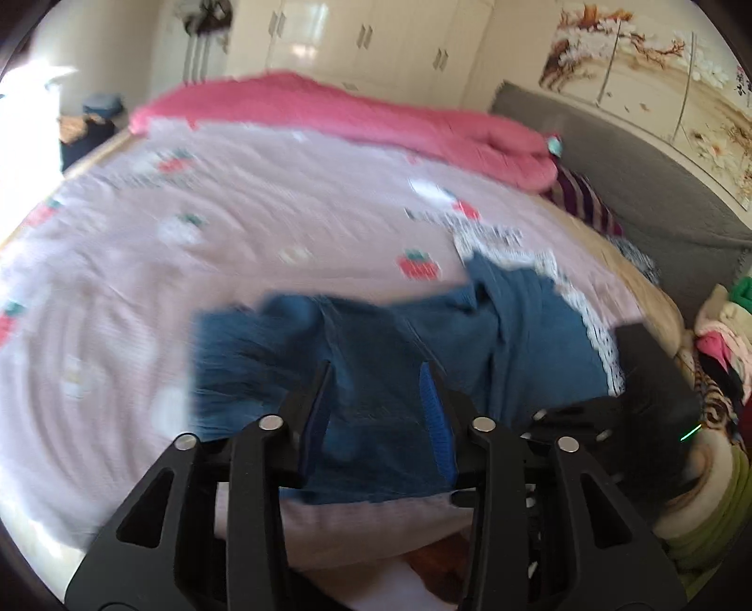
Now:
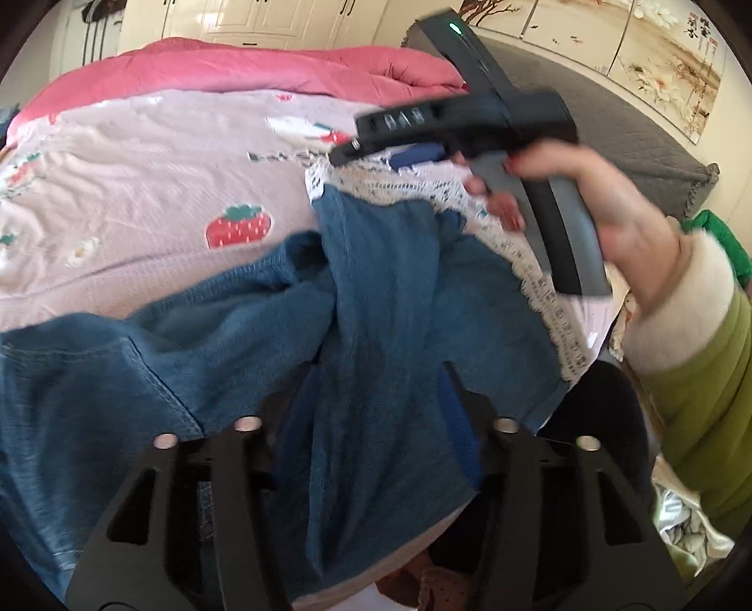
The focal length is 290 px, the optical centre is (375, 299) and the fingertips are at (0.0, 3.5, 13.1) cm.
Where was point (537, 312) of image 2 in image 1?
[596, 350]
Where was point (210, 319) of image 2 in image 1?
[435, 321]
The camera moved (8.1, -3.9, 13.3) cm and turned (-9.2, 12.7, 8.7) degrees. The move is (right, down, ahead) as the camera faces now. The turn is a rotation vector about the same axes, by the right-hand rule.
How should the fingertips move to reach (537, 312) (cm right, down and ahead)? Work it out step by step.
In image 1: (596, 350)
Lens distortion: too large to triangulate
Depth ~ 25.1 cm
Right of the camera ~ 15.9 cm
Down from the camera ~ 1.2 cm
From the fingertips = (right, down, depth) - fingertips = (15.9, 1.2, 25.1) - (0.0, 3.5, 13.1) = (15.9, -2.3, 12.0) cm
Between the fingers? no
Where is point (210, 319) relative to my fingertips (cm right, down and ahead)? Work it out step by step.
In image 1: (435, 321)
Lens distortion: too large to triangulate
Depth ~ 13.0 cm
Right of the camera ~ -8.4 cm
Down from the camera ~ 1.0 cm
From the fingertips = (right, down, depth) - fingertips = (-8.4, 1.0, 13.0) - (0.0, 3.5, 13.1) = (-8.4, -2.5, -0.1) cm
Between the fingers? no
